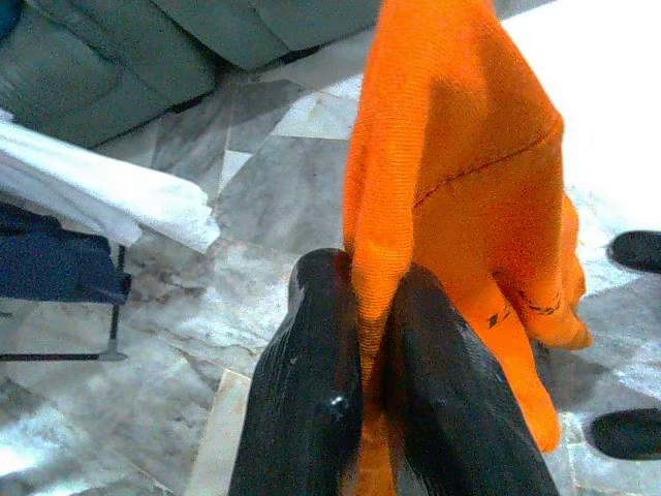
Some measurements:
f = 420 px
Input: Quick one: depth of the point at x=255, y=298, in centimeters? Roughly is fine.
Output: 95
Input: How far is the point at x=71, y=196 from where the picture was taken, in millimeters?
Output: 663
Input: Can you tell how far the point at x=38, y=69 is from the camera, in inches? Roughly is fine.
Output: 39
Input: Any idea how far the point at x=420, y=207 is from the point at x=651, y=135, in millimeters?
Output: 839
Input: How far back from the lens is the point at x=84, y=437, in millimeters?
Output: 1040
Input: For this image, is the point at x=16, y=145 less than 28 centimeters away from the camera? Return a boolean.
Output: False
